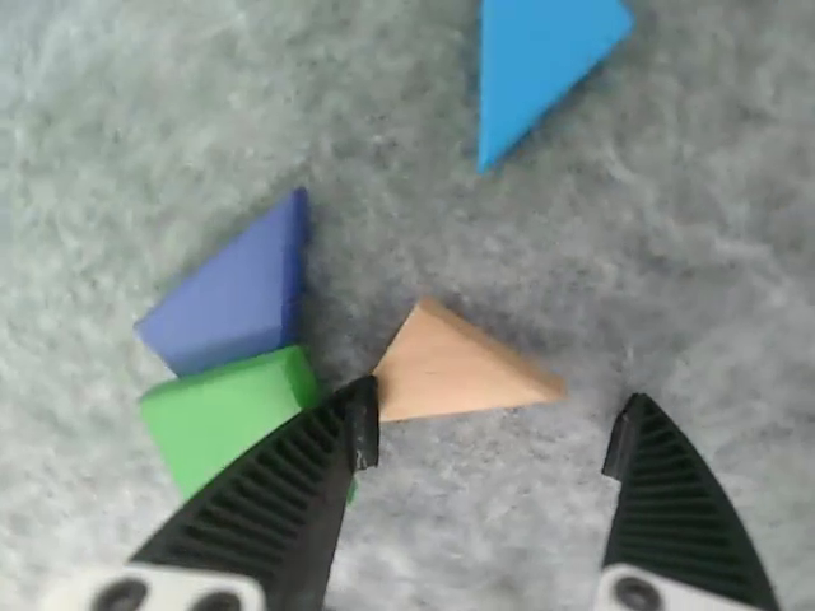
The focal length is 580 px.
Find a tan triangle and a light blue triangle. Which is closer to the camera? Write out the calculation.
Tan triangle: pixel (452, 371), depth ~ 11.6 cm
Light blue triangle: pixel (536, 57), depth ~ 9.5 cm
Compare the depths: 9.5 < 11.6
Closer: light blue triangle
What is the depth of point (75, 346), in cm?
13.9
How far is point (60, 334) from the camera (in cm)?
13.9
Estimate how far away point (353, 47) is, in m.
0.107
